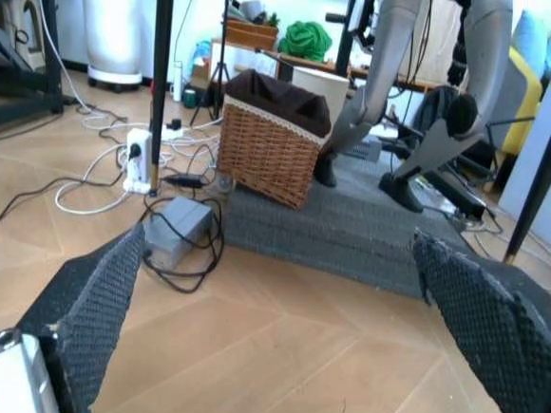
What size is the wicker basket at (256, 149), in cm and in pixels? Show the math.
True span ≈ 28.7 cm
Edge pixels: (222, 134), (312, 174)
Span in the image = sqrt((312 - 222)^2 + (174 - 134)^2) = 98 px
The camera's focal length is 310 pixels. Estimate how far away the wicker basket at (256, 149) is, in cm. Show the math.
Depth = focal length * true span / span in the image = 310 * 28.7 / 98 = 90.8 cm
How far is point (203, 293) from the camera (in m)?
0.781
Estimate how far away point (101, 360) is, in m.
0.087
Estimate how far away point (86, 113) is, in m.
1.755
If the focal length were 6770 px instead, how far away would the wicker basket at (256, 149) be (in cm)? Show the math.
Depth = focal length * true span / span in the image = 6770 * 28.7 / 98 = 1982.6 cm
